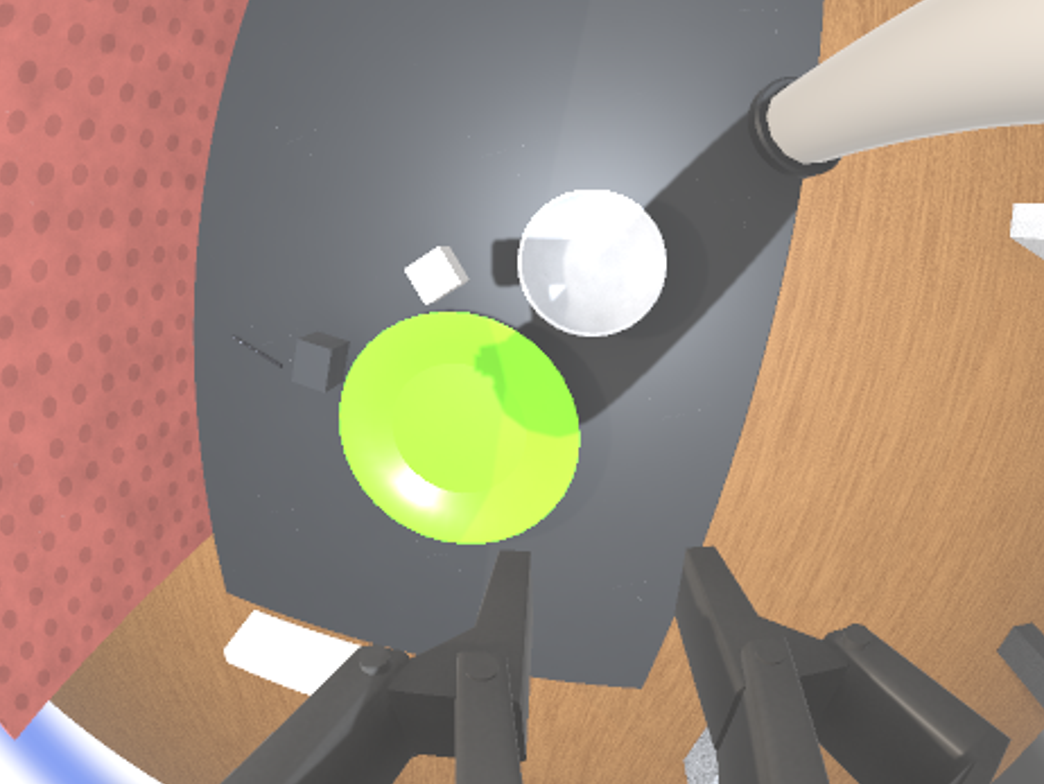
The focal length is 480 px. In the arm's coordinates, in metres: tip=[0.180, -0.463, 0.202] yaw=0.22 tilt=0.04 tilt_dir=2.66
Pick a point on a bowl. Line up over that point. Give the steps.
Bowl: pixel (590, 263)
Spot straight below the gripper: (581, 332)
Offset right in the image ~ 0.007 m
Offset up in the image ~ 0.054 m
Image right, in the arm's axes = (cos(yaw), sin(yaw)) = (cos(0.22), sin(0.22)) = (0.976, 0.218)
Image up, in the arm's axes = (-sin(yaw), cos(yaw)) = (-0.218, 0.976)
Move = offset right * image right + offset up * image up = 0.007 * (0.976, 0.218) + 0.054 * (-0.218, 0.976) = (-0.005, 0.054) m
New position = tip + move = (0.180, -0.463) + (-0.005, 0.054) = (0.175, -0.409) m
Length of the move = sqrt((-0.005)**2 + 0.054**2) = 0.054 m
Lined up to begin with (within 0.02 m)? 0.054 >= 0.02, so no
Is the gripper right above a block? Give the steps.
Block: pixel (319, 360)
Spot straight below the gripper: (581, 332)
Offset right in the image ~ -0.221 m
Offset up in the image ~ -0.020 m
Image right, in the arm's axes = (cos(yaw), sin(yaw)) = (cos(0.22), sin(0.22)) = (0.976, 0.218)
Image up, in the arm's axes = (-sin(yaw), cos(yaw)) = (-0.218, 0.976)
Move = offset right * image right + offset up * image up = -0.221 * (0.976, 0.218) + (-0.020) * (-0.218, 0.976) = (-0.211, -0.068) m
New position = tip + move = (0.180, -0.463) + (-0.211, -0.068) = (-0.031, -0.531) m
Length of the move = sqrt((-0.211)**2 + (-0.068)**2) = 0.222 m
Lined up (within 0.02 m)? 0.222 >= 0.02, so no
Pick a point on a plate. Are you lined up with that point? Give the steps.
Plate: pixel (459, 428)
Spot straight below the gripper: (581, 332)
Offset right in the image ~ -0.106 m
Offset up in the image ~ -0.090 m
Image right, in the arm's axes = (cos(yaw), sin(yaw)) = (cos(0.22), sin(0.22)) = (0.976, 0.218)
Image up, in the arm's axes = (-sin(yaw), cos(yaw)) = (-0.218, 0.976)
Move = offset right * image right + offset up * image up = -0.106 * (0.976, 0.218) + (-0.090) * (-0.218, 0.976) = (-0.084, -0.111) m
New position = tip + move = (0.180, -0.463) + (-0.084, -0.111) = (0.096, -0.574) m
Length of the move = sqrt((-0.084)**2 + (-0.111)**2) = 0.139 m
Lined up (within 0.02 m)? 0.139 >= 0.02, so no
